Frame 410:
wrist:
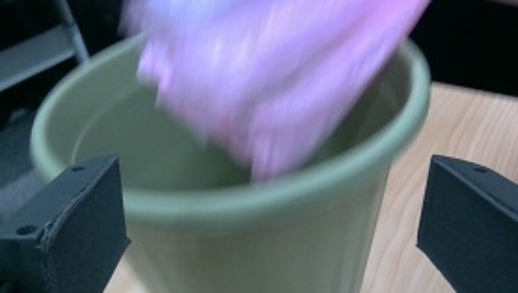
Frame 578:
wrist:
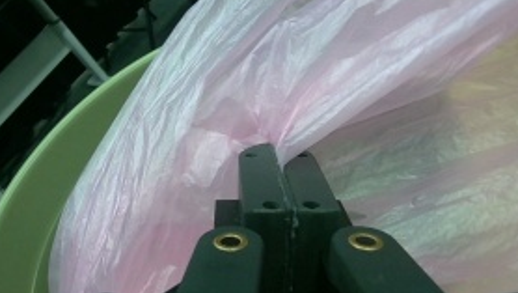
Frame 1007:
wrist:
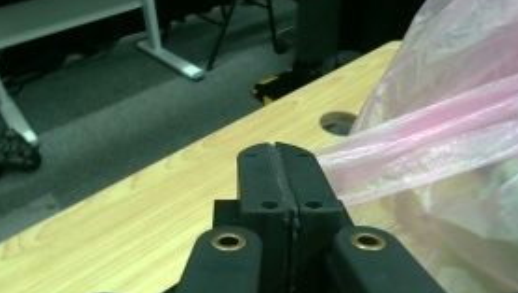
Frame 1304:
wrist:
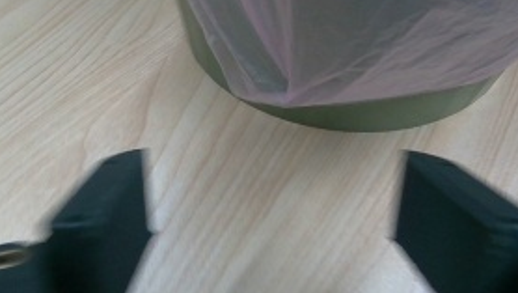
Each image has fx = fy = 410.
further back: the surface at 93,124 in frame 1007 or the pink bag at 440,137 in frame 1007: the surface at 93,124 in frame 1007
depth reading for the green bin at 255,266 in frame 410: 190 mm
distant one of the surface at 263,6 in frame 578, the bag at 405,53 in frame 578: the surface at 263,6 in frame 578
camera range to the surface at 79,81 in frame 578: 2159 mm
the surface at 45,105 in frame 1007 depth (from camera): 1705 mm
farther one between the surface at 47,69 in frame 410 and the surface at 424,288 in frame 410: the surface at 47,69 in frame 410
